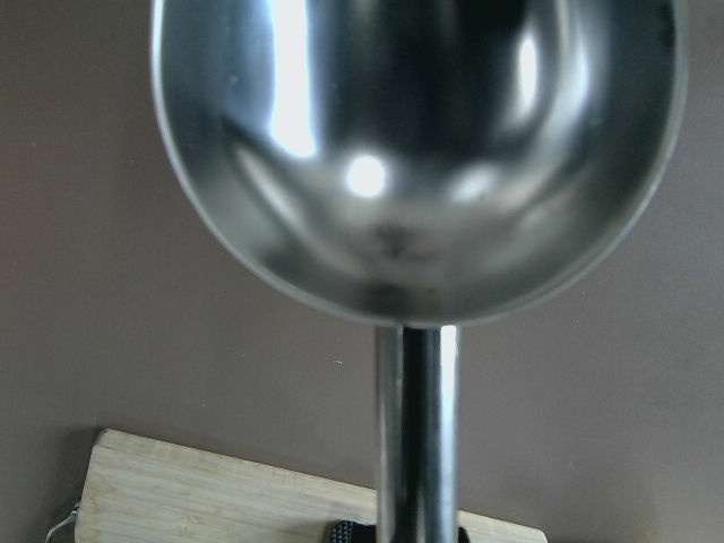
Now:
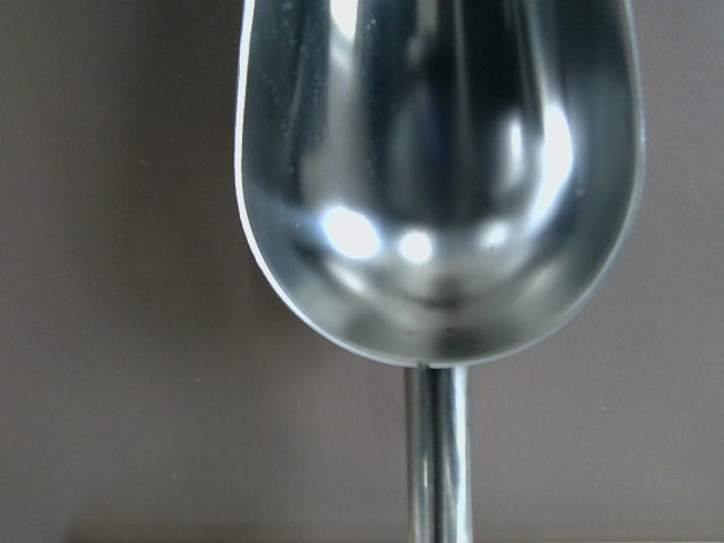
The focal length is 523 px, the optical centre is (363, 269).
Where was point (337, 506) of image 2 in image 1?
[292, 447]
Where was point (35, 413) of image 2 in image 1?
[139, 350]
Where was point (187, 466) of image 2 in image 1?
[215, 403]
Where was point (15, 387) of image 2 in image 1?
[134, 332]
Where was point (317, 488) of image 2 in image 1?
[285, 434]
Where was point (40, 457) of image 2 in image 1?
[127, 375]
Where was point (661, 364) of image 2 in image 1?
[482, 416]
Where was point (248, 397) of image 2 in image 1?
[268, 375]
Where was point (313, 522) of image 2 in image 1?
[274, 452]
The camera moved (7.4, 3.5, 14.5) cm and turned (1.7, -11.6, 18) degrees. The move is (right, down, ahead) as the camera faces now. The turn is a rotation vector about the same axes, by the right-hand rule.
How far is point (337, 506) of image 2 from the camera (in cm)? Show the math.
Match in image 1: (292, 447)
Lens distortion: small
Corrected for the turn = (292, 447) rotated by (-1.7, 11.6, -18) degrees = (458, 462)
Disparity in x = 458 − 337 = 121 px
Pixels from centre = 458 − 363 = 95 px
Depth = (focal length × move right − pixels from centre × move ahead) / disparity = (523 × 7.4 − 95 × 14.5) / 121 = (3870.2 − 1377.5) / 121 = 2492.7 / 121 = 20.6 cm
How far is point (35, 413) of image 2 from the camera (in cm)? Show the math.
Match in image 1: (139, 350)
Lens distortion: small
Corrected for the turn = (139, 350) rotated by (-1.7, 11.6, -18) degrees = (289, 407)
Disparity in x = 289 − 35 = 254 px
Pixels from centre = 289 − 363 = -74 px
Depth = (focal length × move right − pixels from centre × move ahead) / disparity = (523 × 7.4 − (-74) × 14.5) / 254 = (3870.2 − (-1073)) / 254 = 4943.2 / 254 = 19.5 cm
